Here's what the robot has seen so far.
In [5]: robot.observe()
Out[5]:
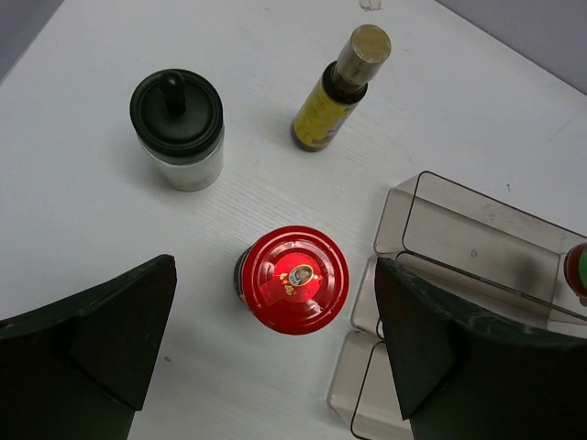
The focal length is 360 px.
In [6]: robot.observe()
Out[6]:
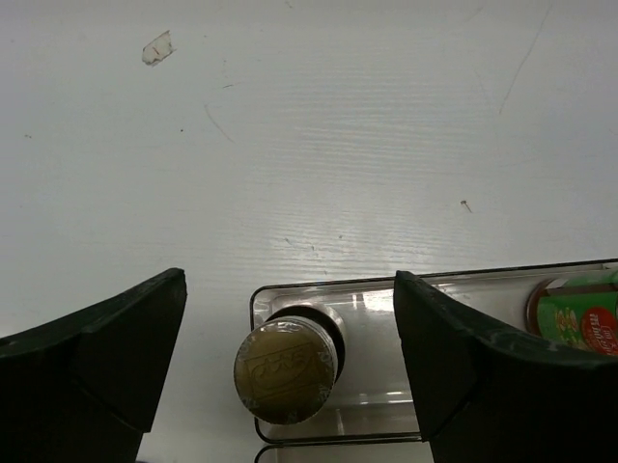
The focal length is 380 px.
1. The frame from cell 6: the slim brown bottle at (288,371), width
It measures about 28 mm.
